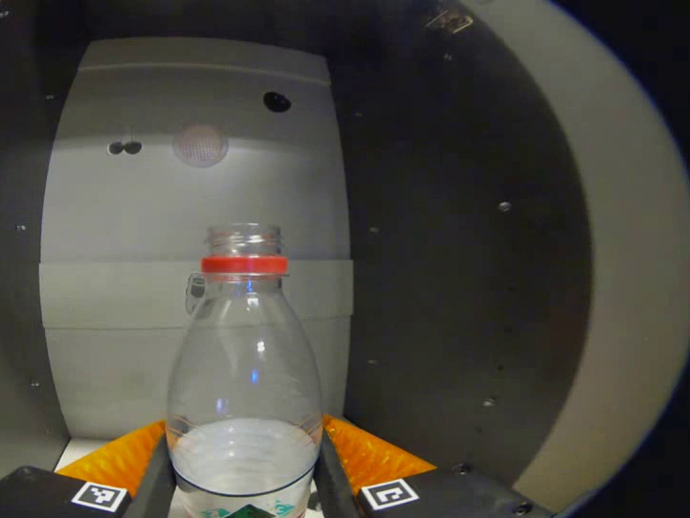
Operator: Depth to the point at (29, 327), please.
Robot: I'd say 156 mm.
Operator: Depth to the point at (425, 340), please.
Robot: I'd say 277 mm.
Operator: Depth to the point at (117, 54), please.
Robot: I'd say 235 mm.
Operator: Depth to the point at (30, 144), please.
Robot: I'd say 146 mm.
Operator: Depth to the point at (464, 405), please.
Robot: I'd say 222 mm.
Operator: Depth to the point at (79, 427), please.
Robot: I'd say 199 mm.
